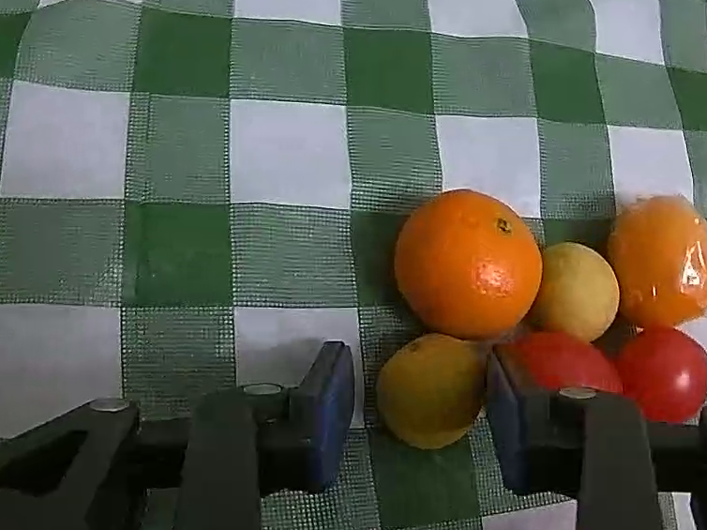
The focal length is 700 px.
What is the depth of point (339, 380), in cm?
13.0
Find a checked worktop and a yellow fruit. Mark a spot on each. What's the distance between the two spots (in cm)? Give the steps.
Checked worktop: at (161, 91), depth ≈ 17.9 cm
Yellow fruit: at (430, 389), depth ≈ 15.2 cm
Gap in the image plane ≈ 10.2 cm
Depth gap = 17.9 − 15.2 = 2.7 cm
Straight-line distance = √(gap in the image plane² + depth gap²) = √(10.2² + 2.7²) = 10.6 cm
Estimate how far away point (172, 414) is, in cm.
14.9
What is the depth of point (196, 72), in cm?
18.5
